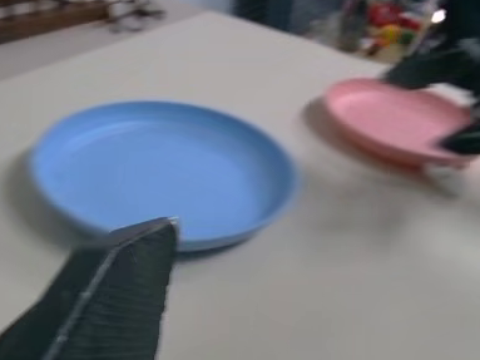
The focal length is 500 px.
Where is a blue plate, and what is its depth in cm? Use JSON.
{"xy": [161, 166], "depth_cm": 38.7}
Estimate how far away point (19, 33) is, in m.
0.556
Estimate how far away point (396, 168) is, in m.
0.478
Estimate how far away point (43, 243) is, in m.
0.299
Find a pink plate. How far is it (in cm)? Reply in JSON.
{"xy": [391, 123], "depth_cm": 55.7}
